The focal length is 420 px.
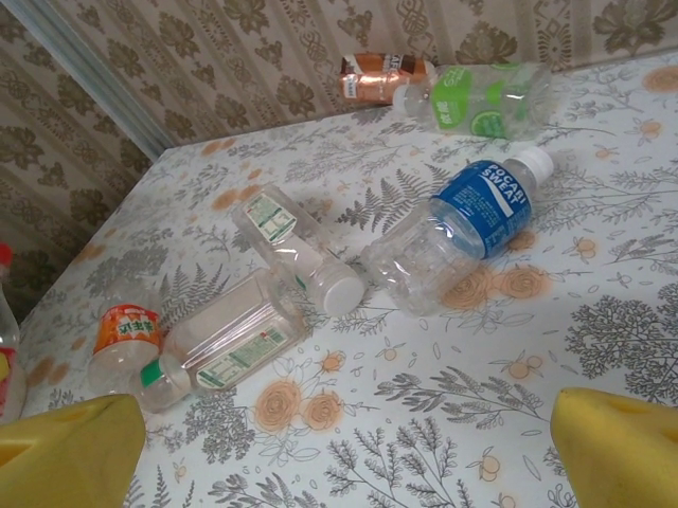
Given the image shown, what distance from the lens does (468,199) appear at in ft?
0.939

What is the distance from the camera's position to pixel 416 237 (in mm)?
287

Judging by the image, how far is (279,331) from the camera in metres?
0.326

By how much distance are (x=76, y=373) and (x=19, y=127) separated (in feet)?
1.426

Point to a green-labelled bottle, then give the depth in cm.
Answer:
(482, 101), 37.3 cm

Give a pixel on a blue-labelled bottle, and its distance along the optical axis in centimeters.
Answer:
[466,217], 28.4 centimeters

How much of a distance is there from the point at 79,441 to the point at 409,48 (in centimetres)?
53.2

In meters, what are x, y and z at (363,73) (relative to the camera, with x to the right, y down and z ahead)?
(0.026, -0.215, 0.492)

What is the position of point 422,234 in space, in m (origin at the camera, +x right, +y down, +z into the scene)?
(0.055, -0.013, 0.286)

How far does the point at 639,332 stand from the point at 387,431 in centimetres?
16.6

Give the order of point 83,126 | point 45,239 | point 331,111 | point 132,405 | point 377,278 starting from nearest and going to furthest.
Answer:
1. point 132,405
2. point 377,278
3. point 331,111
4. point 45,239
5. point 83,126

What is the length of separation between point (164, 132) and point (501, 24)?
64.2 cm

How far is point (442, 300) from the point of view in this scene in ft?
1.044

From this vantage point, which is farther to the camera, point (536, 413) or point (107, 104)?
point (107, 104)

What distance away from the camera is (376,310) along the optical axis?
1.110 ft

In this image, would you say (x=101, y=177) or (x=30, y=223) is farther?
(x=101, y=177)

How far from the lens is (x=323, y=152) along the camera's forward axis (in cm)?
52.9

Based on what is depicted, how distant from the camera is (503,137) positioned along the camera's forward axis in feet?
1.299

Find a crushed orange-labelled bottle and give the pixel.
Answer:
(125,334)

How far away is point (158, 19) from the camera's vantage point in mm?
602
